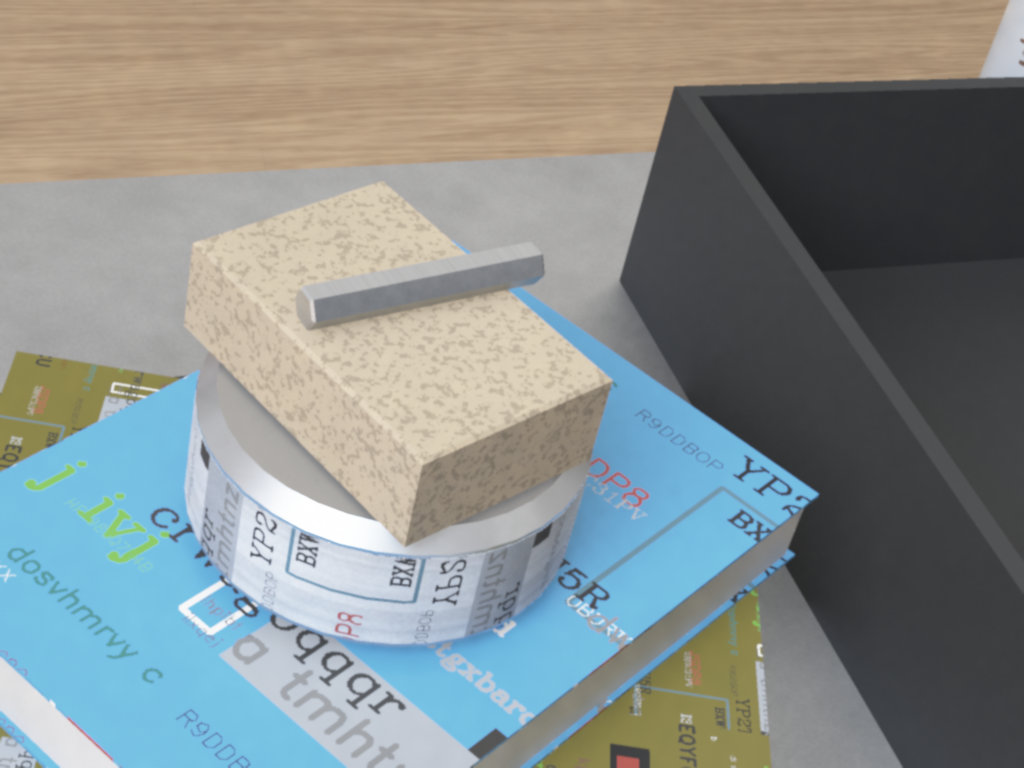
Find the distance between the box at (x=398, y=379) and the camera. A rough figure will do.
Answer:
I'd say 0.38 m.
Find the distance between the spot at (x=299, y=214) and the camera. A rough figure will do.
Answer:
I'd say 0.42 m.
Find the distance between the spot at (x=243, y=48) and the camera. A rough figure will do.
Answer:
I'd say 2.25 m.
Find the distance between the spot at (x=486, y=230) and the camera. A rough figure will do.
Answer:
I'd say 0.65 m.
